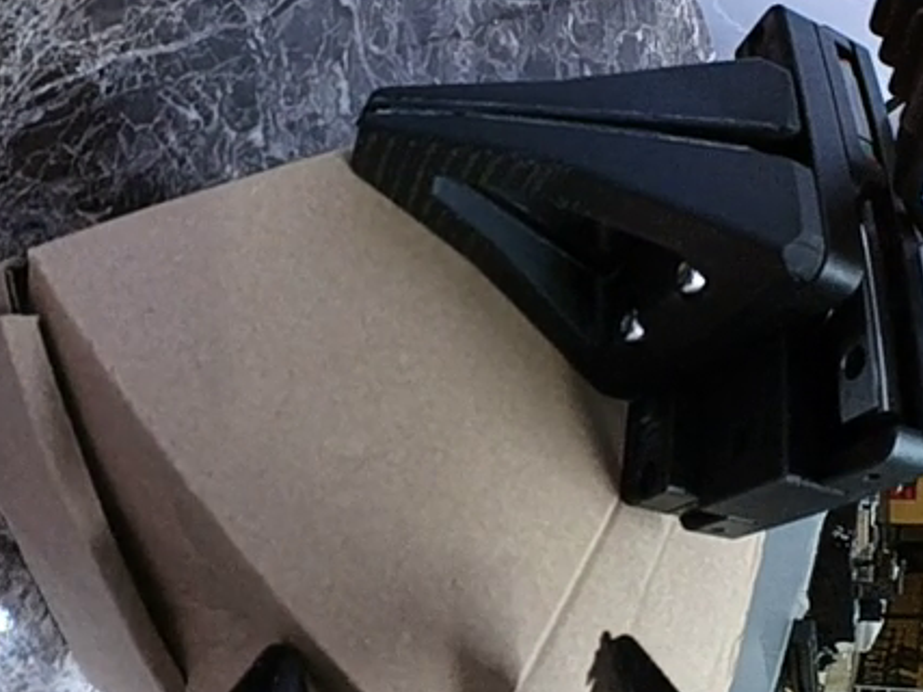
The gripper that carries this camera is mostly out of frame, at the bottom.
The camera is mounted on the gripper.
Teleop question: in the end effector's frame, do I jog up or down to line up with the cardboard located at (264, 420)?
It's up in the gripper's frame.

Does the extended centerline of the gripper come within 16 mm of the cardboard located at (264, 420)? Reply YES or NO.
NO

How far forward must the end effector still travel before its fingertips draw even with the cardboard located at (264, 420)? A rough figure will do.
19 mm along the approach axis.

